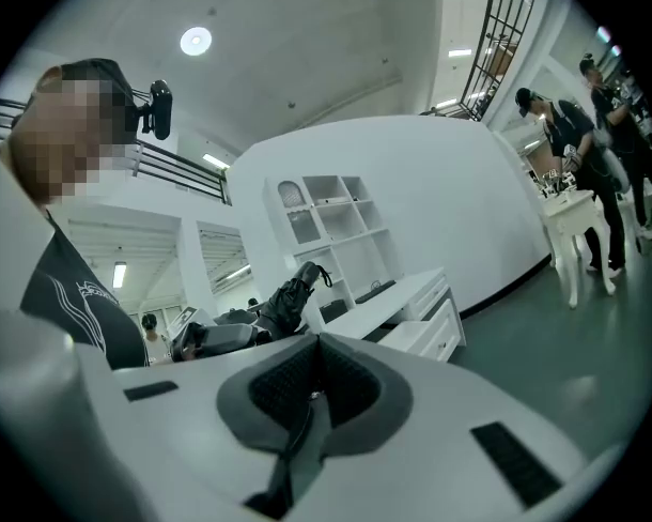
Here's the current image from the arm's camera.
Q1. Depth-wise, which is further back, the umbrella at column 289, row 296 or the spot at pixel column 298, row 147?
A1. the spot at pixel column 298, row 147

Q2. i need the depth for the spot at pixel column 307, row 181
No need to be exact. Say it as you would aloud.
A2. one hundred twenty-four centimetres

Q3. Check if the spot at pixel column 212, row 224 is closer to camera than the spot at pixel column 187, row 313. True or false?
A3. false

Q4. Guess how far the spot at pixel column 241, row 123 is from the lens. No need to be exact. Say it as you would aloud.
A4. three hundred twenty-five centimetres

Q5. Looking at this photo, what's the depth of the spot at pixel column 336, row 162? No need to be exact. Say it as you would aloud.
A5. one hundred seventy-five centimetres

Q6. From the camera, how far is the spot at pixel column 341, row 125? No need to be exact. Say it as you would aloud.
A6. one hundred seventy-five centimetres

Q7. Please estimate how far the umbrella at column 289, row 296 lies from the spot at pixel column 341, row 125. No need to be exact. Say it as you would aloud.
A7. two hundred forty centimetres

